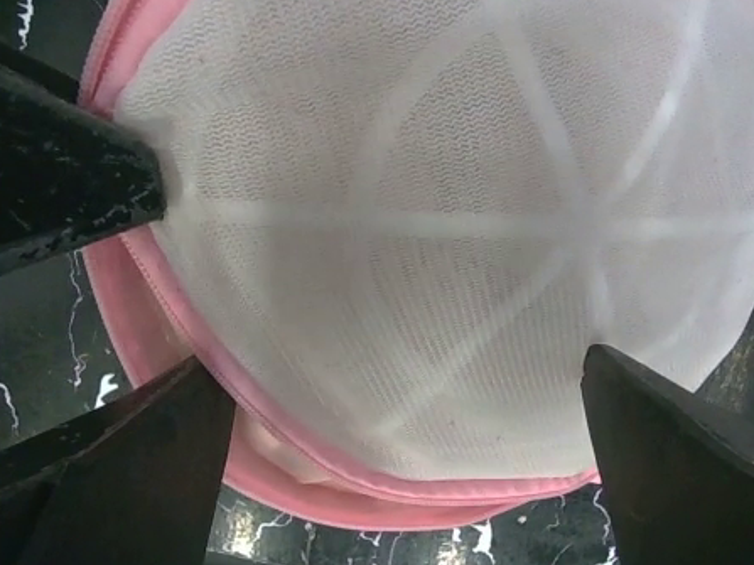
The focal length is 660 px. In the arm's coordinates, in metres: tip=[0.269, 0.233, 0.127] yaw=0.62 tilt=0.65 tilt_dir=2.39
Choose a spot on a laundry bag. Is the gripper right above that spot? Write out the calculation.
Laundry bag: at (471, 115)
Where the gripper would land: (405, 361)
Gap right in the picture ≈ 0.015 m
Gap up in the picture ≈ 0.054 m
Picture right, in the arm's axes = (cos(yaw), sin(yaw)) = (cos(0.62), sin(0.62)) = (0.814, 0.581)
Picture up, in the arm's axes = (-sin(yaw), cos(yaw)) = (-0.581, 0.814)
Move = gap right · picture right + gap up · picture up = 0.015 · (0.814, 0.581) + 0.054 · (-0.581, 0.814) = (-0.019, 0.053) m
Goal = tip + move = (0.269, 0.233) + (-0.019, 0.053) = (0.250, 0.286) m
Length of the move = √((-0.019)² + 0.053²) = 0.056 m
Lined up (within 0.02 m)? 0.056 ≥ 0.02, so no
